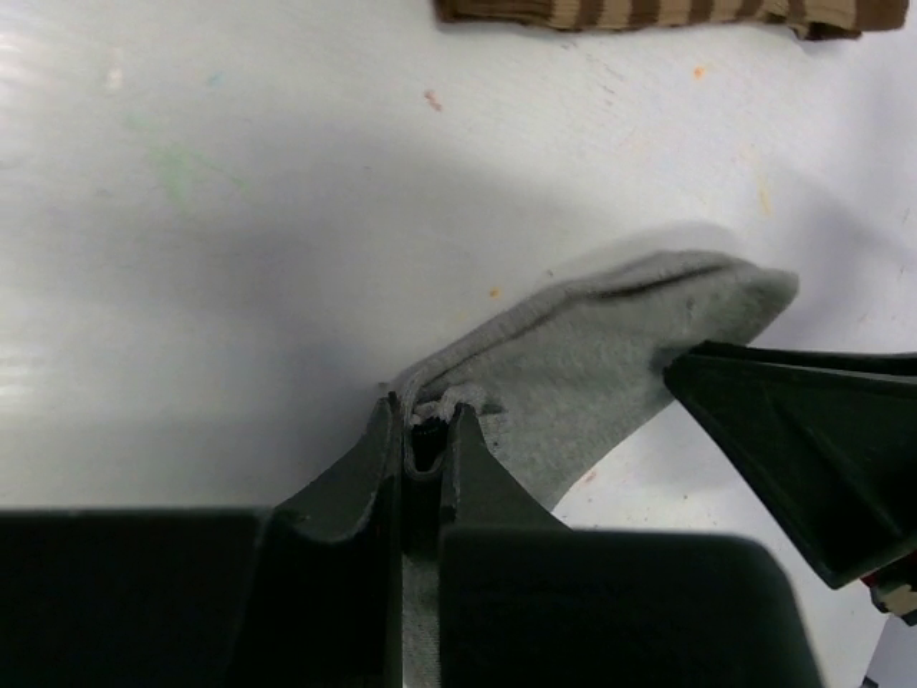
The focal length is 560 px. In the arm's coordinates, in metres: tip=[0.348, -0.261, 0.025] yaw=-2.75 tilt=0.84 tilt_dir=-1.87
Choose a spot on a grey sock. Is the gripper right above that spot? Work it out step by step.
Grey sock: pixel (559, 376)
Where the gripper would land: (407, 398)
Gap right in the image: about 0.053 m
Gap up in the image: about -0.002 m
Image right, in the arm's axes = (cos(yaw), sin(yaw)) = (cos(-2.75), sin(-2.75)) = (-0.924, -0.382)
Image up, in the arm's axes = (-sin(yaw), cos(yaw)) = (0.382, -0.924)
Move = gap right * image right + gap up * image up = 0.053 * (-0.924, -0.382) + (-0.002) * (0.382, -0.924) = (-0.050, -0.018) m
Goal = tip + move = (0.348, -0.261) + (-0.050, -0.018) = (0.298, -0.279) m
Length of the move = sqrt((-0.050)^2 + (-0.018)^2) = 0.053 m
Lined up (within 0.02 m)? 0.053 >= 0.02, so no
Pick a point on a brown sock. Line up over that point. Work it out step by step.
Brown sock: pixel (817, 20)
Where the gripper would land: (407, 398)
Gap right in the image: about 0.169 m
Gap up in the image: about 0.121 m
Image right, in the arm's axes = (cos(yaw), sin(yaw)) = (cos(-2.75), sin(-2.75)) = (-0.924, -0.382)
Image up, in the arm's axes = (-sin(yaw), cos(yaw)) = (0.382, -0.924)
Move = gap right * image right + gap up * image up = 0.169 * (-0.924, -0.382) + 0.121 * (0.382, -0.924) = (-0.110, -0.176) m
Goal = tip + move = (0.348, -0.261) + (-0.110, -0.176) = (0.238, -0.437) m
Length of the move = sqrt((-0.110)^2 + (-0.176)^2) = 0.208 m
Lined up before moving (within 0.02 m)? 0.208 >= 0.02, so no
